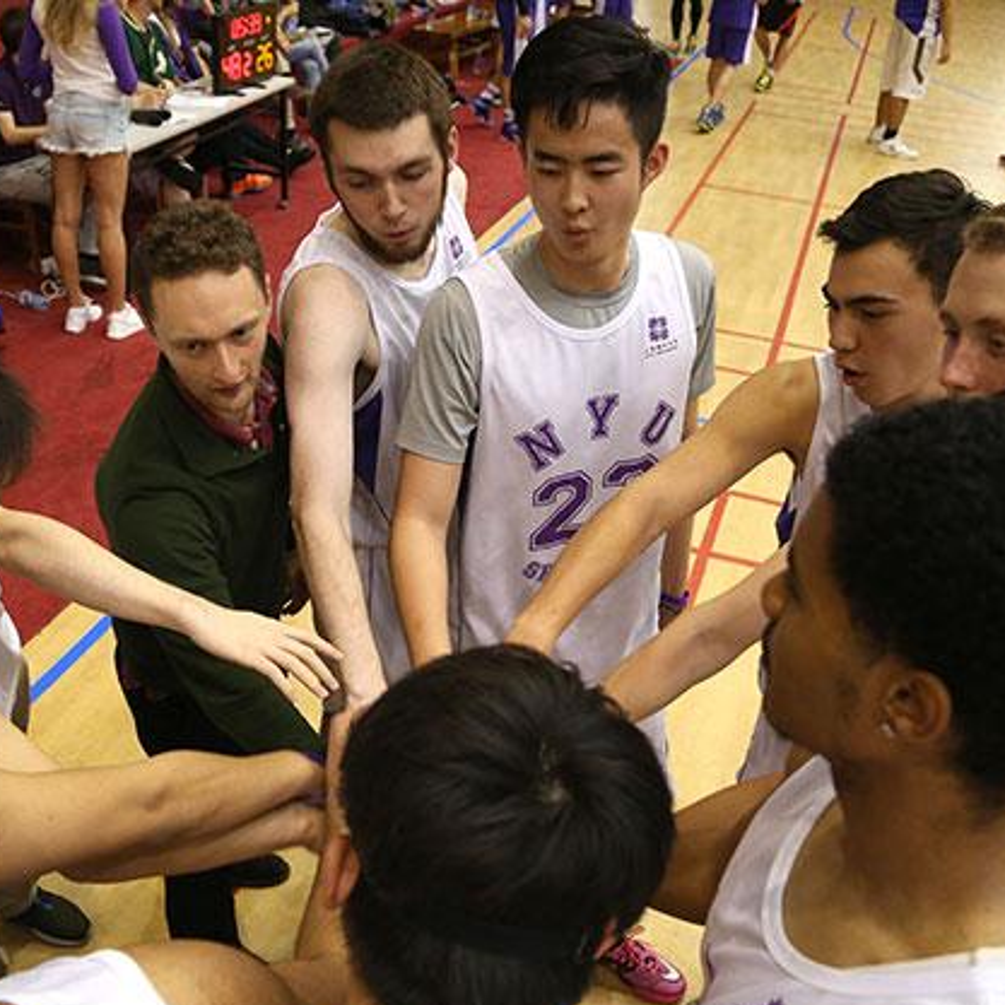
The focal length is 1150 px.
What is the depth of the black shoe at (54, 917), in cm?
314.5
